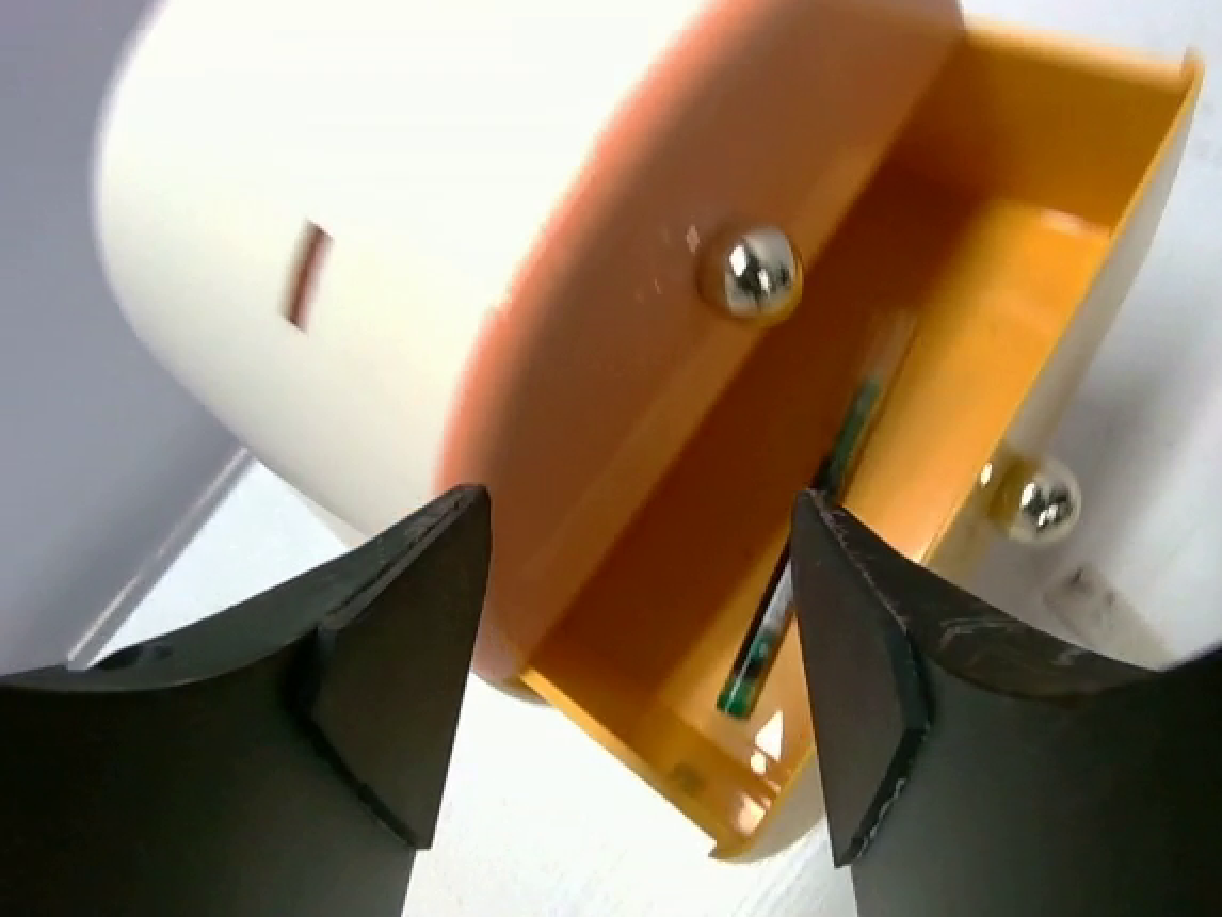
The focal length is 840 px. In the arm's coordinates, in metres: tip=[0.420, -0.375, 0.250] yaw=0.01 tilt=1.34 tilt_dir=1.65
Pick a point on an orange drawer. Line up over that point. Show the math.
Orange drawer: at (642, 297)
Spot straight below the gripper: (769, 633)
Offset right in the picture ≈ -0.003 m
Offset up in the picture ≈ 0.048 m
Picture right, in the arm's axes = (cos(yaw), sin(yaw)) = (cos(0.01), sin(0.01)) = (1.000, 0.010)
Picture up, in the arm's axes = (-sin(yaw), cos(yaw)) = (-0.010, 1.000)
Move = offset right * picture right + offset up * picture up = -0.003 * (1.000, 0.010) + 0.048 * (-0.010, 1.000) = (-0.003, 0.048) m
Goal = tip + move = (0.420, -0.375) + (-0.003, 0.048) = (0.417, -0.327) m
Distance to move = sqrt((-0.003)^2 + 0.048^2) = 0.048 m
Lined up before the move (within 0.02 m)? 0.048 >= 0.02, so no
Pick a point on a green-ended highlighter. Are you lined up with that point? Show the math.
Green-ended highlighter: at (745, 672)
Spot straight below the gripper: (769, 633)
Offset right in the picture ≈ -0.009 m
Offset up in the picture ≈ -0.012 m
Picture right, in the arm's axes = (cos(yaw), sin(yaw)) = (cos(0.01), sin(0.01)) = (1.000, 0.010)
Picture up, in the arm's axes = (-sin(yaw), cos(yaw)) = (-0.010, 1.000)
Move = offset right * picture right + offset up * picture up = -0.009 * (1.000, 0.010) + (-0.012) * (-0.010, 1.000) = (-0.009, -0.012) m
Goal = tip + move = (0.420, -0.375) + (-0.009, -0.012) = (0.411, -0.387) m
Distance to move = sqrt((-0.009)^2 + (-0.012)^2) = 0.015 m
Lined up (within 0.02 m)? 0.015 < 0.02, so yes
